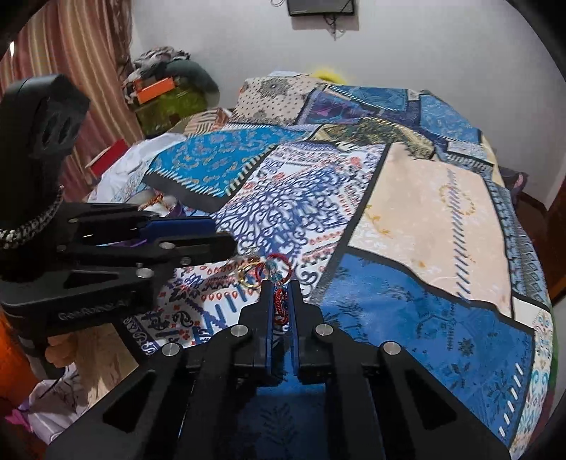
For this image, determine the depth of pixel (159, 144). 33.2 inches
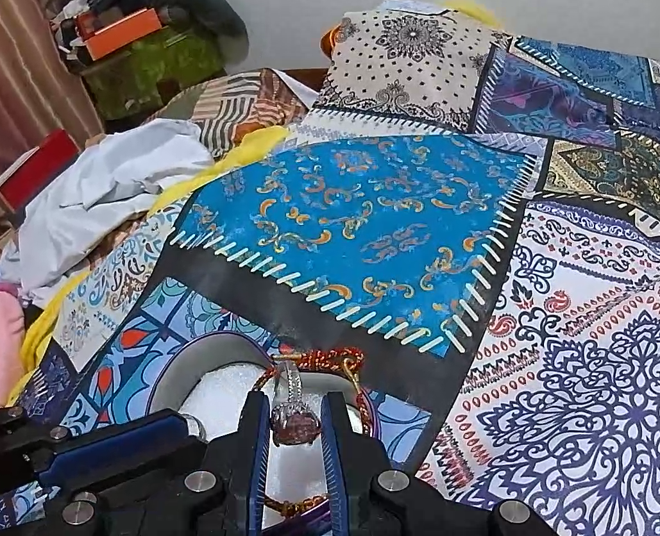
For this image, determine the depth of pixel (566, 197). 9.9 inches
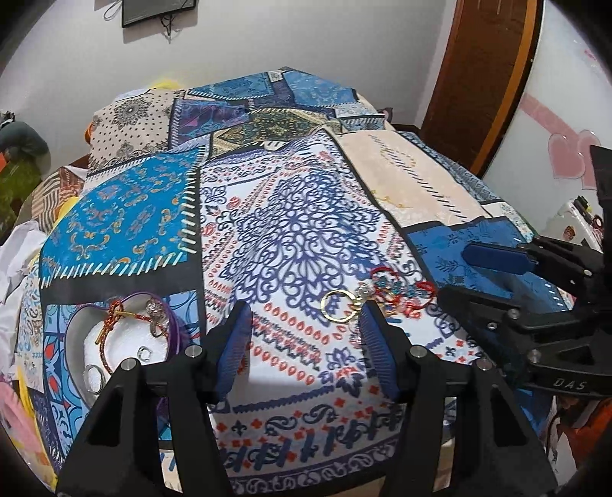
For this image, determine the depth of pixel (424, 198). 9.0 inches
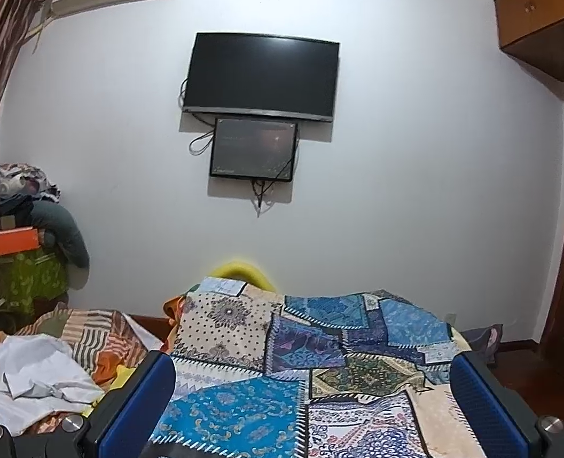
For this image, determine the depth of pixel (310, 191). 63.9 inches
